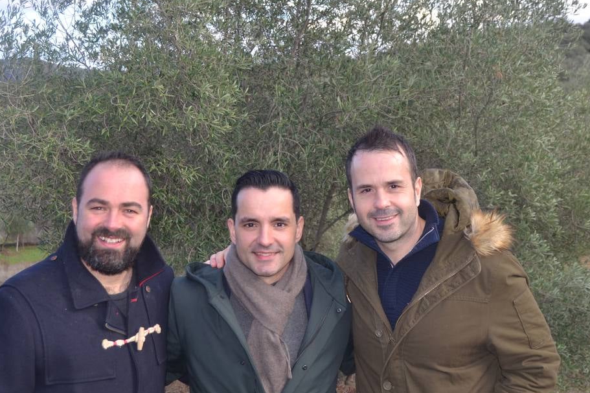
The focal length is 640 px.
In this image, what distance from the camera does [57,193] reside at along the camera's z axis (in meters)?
6.34

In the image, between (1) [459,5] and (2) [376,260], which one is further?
(1) [459,5]

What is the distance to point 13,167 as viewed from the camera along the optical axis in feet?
20.2

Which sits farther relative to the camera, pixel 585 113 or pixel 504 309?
pixel 585 113

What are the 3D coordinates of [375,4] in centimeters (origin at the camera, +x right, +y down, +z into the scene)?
(98, -232, 763)

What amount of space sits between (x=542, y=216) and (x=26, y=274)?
5879 millimetres

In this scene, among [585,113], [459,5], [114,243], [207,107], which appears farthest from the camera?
[585,113]

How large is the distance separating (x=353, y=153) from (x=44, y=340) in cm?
201

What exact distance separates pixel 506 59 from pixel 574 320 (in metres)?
3.13

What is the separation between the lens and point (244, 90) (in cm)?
667

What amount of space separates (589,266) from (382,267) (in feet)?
22.2

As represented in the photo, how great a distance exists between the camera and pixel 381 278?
3.92 metres

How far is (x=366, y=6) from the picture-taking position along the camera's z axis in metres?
7.53

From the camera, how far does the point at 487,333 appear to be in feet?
11.6

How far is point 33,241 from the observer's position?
47.6 meters

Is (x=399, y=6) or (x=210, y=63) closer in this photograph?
(x=210, y=63)

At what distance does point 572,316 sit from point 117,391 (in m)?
5.85

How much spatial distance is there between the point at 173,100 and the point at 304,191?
210cm

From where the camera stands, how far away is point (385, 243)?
3.80m

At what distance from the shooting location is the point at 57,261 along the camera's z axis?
3447 millimetres

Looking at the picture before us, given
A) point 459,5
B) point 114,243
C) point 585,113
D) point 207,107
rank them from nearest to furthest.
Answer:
point 114,243
point 207,107
point 459,5
point 585,113

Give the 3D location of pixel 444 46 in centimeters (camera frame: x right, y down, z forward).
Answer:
(175, -175, 735)

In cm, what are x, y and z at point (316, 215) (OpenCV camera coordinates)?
(29, 25, 846)
